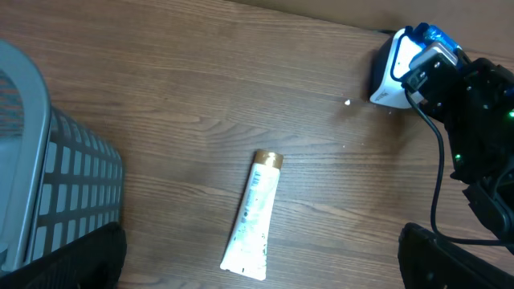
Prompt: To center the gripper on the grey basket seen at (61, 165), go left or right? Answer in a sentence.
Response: Horizontally, the grey basket seen at (61, 165) is offset from the gripper to the left.

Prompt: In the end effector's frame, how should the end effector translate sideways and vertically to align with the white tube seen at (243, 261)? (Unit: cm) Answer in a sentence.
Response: The in-plane displacement from the gripper axis to the white tube seen at (243, 261) amounts to 2.4 centimeters left and 29.1 centimeters down.

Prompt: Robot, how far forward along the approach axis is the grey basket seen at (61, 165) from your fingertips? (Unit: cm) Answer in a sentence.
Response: For the fingertips to be even with the grey basket seen at (61, 165), the arm must advance 13.7 centimeters.

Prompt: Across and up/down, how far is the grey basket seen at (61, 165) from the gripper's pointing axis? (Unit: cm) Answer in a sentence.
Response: The alignment correction needed for the grey basket seen at (61, 165) in the end effector's frame is 18.3 centimeters left and 5.1 centimeters down.

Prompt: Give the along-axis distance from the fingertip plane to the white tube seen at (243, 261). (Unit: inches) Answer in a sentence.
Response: Along where the gripper points, the separation between its tips and the white tube seen at (243, 261) is 9.2 inches.

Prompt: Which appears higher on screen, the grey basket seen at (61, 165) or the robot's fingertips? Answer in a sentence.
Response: In the frame, the grey basket seen at (61, 165) appears higher than the robot's fingertips.

